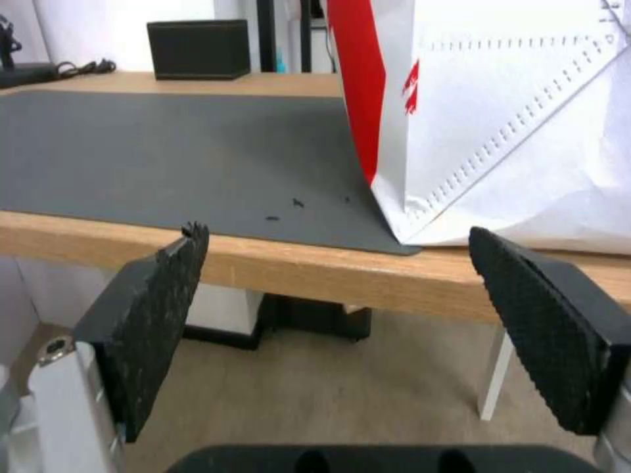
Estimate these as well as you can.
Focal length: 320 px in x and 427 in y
Quick check: how far is the takeout bag at x=513, y=118 from the spot at pixel x=460, y=297?
approximately 8.5 cm
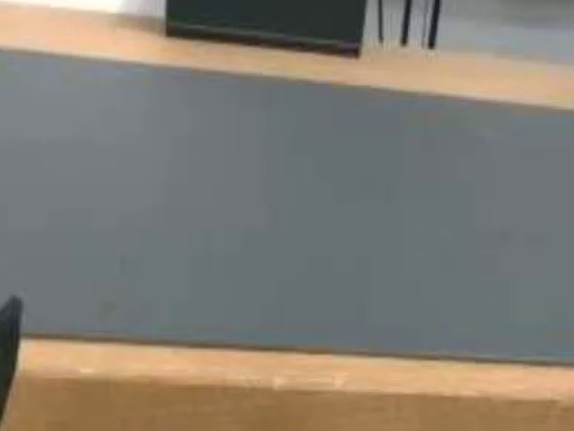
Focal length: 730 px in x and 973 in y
Quick check: how far is the spot at pixel x=171, y=14 from the dark grey mat at x=290, y=202?
approximately 39.8 cm
